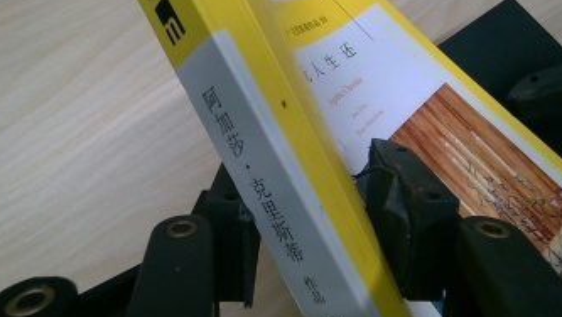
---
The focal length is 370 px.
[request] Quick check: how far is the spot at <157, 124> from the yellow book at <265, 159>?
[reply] 5.5 inches
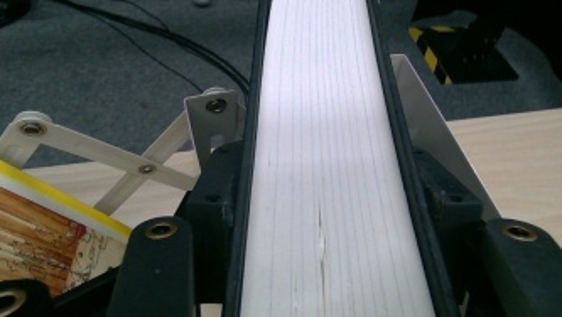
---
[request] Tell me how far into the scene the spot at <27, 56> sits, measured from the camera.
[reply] 47.7 inches
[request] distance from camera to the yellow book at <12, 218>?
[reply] 6.3 inches
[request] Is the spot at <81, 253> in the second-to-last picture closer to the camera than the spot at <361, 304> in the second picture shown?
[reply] Nope
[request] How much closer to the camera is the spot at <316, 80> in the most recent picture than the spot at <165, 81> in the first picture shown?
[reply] 3.8 inches
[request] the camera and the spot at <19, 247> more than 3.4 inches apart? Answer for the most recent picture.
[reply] Yep
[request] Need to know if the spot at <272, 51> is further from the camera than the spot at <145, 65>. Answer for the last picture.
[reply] Nope
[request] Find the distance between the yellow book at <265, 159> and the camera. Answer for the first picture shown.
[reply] 2.8 inches
